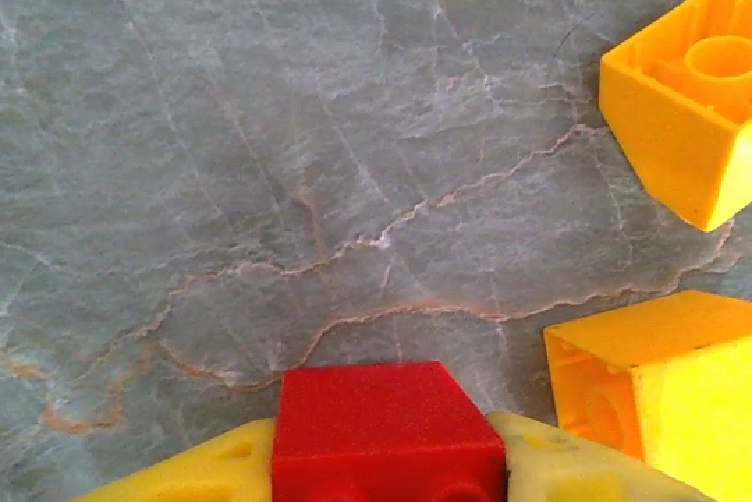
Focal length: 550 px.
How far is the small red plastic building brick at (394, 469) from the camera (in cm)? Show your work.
Actual span ~ 3.0 cm
Edges: (273, 469), (503, 469)
Span in pixels = 503 - 273 = 230 px
Depth = focal length * actual span / span in pixels = 550 * 3.0 / 230 = 7.2 cm
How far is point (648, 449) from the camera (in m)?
0.090
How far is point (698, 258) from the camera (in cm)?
12.6
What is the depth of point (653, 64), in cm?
11.0
